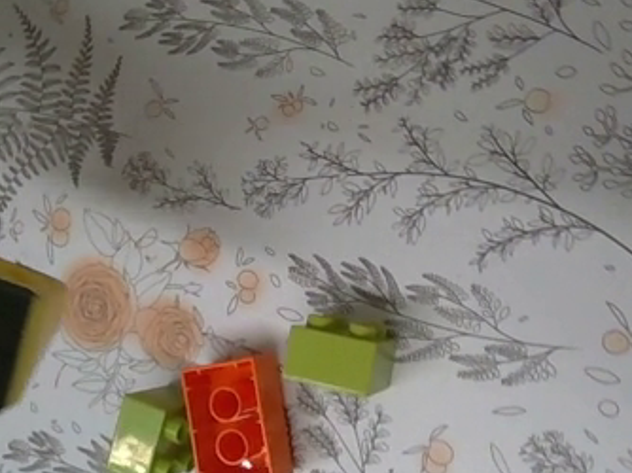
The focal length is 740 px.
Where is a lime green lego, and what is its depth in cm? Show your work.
Location: (343, 356)
Edges: (334, 388), (346, 321)
Apparent size = √((346 - 334)² + (388 - 321)²) = 68 px
Real size ≈ 2.4 cm
Distance = focal length · real size / apparent size = 740 · 2.4 / 68 = 26.1 cm
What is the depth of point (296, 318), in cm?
29.3
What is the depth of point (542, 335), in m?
0.261
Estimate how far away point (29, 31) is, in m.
0.347
